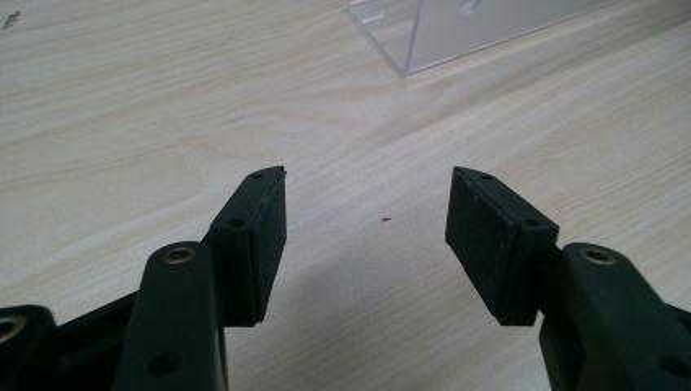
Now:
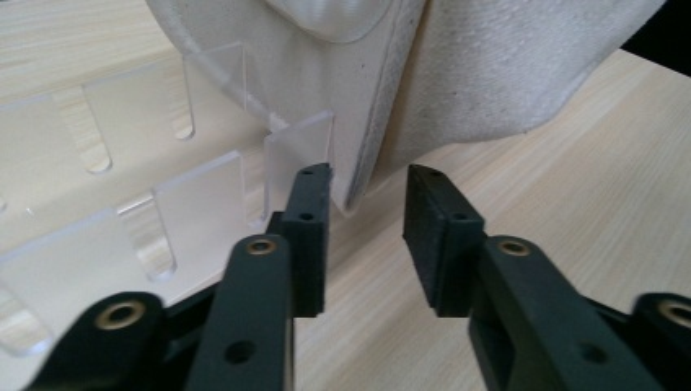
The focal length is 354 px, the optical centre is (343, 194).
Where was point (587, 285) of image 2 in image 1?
out of view
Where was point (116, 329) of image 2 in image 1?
on the gripper
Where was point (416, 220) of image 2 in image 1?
on the gripper
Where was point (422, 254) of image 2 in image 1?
on the gripper
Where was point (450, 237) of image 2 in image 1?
on the gripper
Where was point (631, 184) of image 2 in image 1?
out of view
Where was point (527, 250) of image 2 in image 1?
on the gripper
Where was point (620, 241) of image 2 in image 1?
out of view
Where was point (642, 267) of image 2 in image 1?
out of view
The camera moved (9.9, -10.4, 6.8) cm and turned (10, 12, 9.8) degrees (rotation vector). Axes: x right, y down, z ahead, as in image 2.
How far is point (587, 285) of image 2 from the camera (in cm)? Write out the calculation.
Match in image 1: out of view, so can't triangulate
Depth by eye ~ 17.6 cm
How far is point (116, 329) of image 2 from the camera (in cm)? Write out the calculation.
Match in image 1: it moves with the camera, so can't triangulate
Depth by eye ~ 5.6 cm
